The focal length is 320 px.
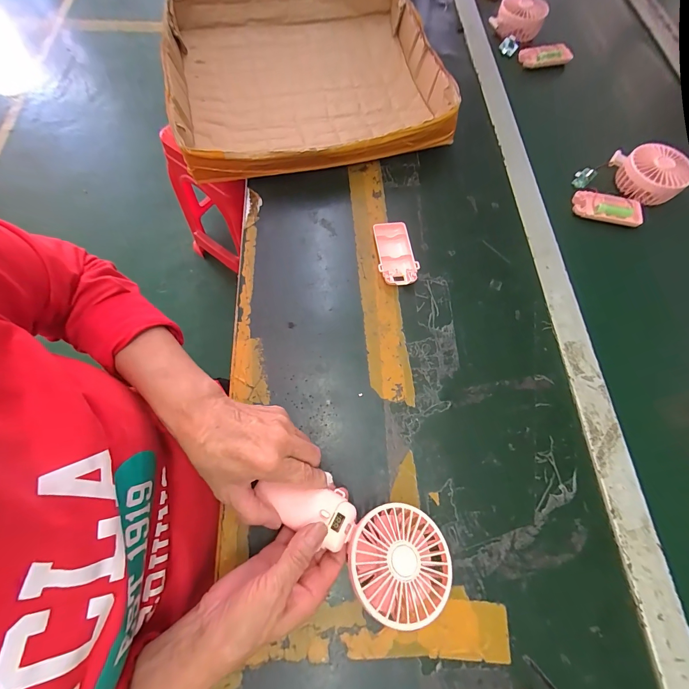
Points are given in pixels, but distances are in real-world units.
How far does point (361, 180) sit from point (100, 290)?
36.8 centimetres

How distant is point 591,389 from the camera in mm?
379

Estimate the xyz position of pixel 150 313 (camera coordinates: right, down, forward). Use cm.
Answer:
(-18.1, -2.9, 30.3)

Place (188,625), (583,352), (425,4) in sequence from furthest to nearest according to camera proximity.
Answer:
(425,4)
(583,352)
(188,625)

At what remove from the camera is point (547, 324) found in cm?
40.9

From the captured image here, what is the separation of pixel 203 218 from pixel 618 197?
46.23 inches

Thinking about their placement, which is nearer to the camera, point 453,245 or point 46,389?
point 46,389

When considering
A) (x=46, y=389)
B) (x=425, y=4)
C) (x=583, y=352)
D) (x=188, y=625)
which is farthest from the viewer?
(x=425, y=4)

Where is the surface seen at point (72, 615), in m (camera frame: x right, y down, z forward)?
(-0.155, 0.155, 0.185)

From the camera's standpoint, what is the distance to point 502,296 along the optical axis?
1.398 feet

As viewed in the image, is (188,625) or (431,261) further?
(431,261)

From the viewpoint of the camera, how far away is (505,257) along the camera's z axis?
0.45 meters

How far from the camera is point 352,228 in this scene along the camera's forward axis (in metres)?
0.45

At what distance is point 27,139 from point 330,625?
73.23 inches

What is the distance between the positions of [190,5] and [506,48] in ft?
1.80

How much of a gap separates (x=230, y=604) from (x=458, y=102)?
24.66 inches

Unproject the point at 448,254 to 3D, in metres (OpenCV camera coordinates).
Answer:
(0.142, -0.124, 0.446)

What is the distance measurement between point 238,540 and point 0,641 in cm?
17.2

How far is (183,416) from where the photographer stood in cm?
26.3

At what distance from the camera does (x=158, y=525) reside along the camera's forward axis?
0.28m

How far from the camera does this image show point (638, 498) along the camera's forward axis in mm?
336

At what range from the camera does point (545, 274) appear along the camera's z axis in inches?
16.99
